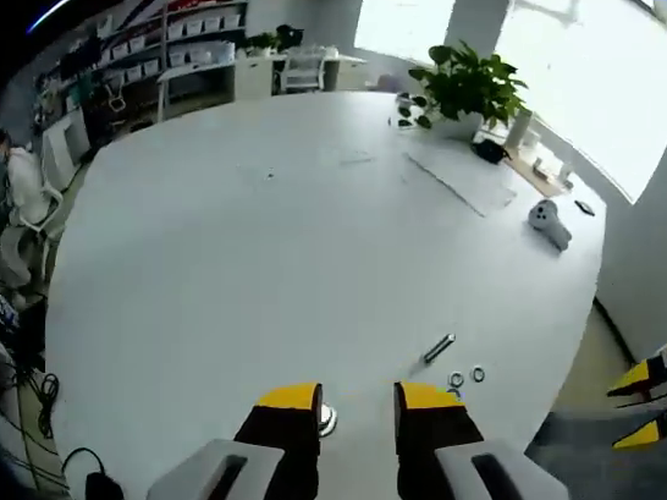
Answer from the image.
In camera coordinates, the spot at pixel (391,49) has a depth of 284.4 centimeters.
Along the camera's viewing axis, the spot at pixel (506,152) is 71.4 centimeters out.
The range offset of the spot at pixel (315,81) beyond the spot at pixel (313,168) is 270.5 centimeters.
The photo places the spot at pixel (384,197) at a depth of 47.6 centimeters.
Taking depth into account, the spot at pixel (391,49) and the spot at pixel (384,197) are 374.9 centimeters apart.
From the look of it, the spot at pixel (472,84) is 67.2 centimeters from the camera.
